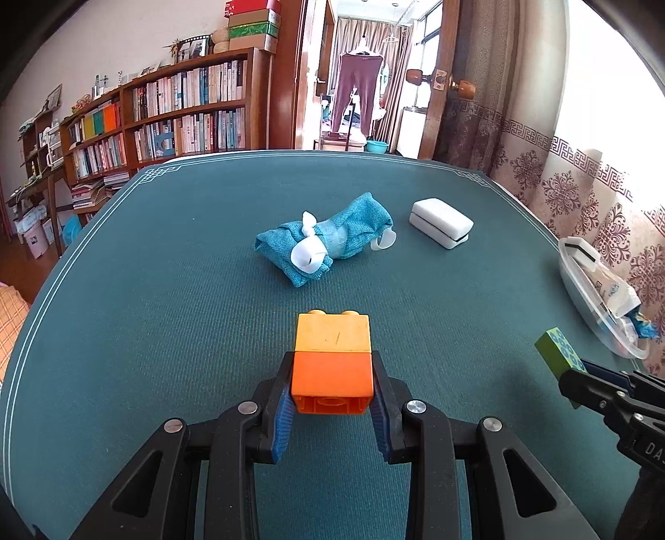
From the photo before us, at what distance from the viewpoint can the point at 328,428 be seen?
12.2 centimetres

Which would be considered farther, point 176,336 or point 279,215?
point 279,215

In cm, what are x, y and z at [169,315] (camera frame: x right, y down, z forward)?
(-12.0, 1.7, 15.9)

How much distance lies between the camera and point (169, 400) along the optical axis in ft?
0.386

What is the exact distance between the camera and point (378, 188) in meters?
0.336

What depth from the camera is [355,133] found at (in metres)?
2.576

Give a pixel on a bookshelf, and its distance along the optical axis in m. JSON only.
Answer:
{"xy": [174, 111], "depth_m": 0.847}

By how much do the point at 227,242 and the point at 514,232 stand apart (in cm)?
38.9

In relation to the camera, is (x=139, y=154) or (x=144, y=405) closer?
(x=144, y=405)

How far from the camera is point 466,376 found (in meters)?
0.149

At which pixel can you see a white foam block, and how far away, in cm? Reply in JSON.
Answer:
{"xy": [440, 222], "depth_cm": 23.8}

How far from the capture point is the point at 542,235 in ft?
1.092

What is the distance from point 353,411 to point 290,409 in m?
0.027

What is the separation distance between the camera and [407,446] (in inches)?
2.59

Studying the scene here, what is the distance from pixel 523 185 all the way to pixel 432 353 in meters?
0.822

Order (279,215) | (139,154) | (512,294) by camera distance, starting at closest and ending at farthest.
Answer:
(512,294) → (279,215) → (139,154)

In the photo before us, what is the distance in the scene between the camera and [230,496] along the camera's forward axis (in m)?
0.042

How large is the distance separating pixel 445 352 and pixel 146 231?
0.316m

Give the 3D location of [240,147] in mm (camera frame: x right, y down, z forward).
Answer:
(-455, -697, 1032)
